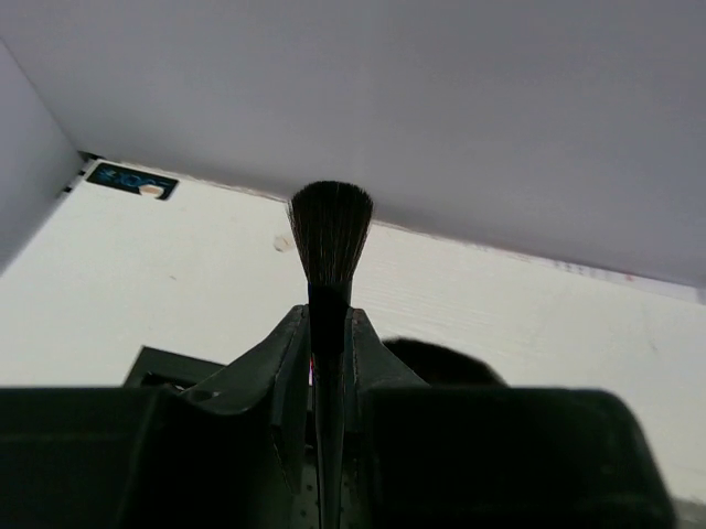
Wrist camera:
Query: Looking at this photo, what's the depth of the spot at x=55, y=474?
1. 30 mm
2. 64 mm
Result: 1.
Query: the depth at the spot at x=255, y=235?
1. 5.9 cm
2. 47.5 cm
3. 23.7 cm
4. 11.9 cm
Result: 2.
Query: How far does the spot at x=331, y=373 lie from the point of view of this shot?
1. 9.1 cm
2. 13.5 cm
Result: 2.
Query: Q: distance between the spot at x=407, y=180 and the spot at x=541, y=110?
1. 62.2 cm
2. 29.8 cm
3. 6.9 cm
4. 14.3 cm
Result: 4.
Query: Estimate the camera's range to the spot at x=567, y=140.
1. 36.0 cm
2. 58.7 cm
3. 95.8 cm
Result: 1.
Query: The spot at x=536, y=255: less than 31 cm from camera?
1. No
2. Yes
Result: 1.
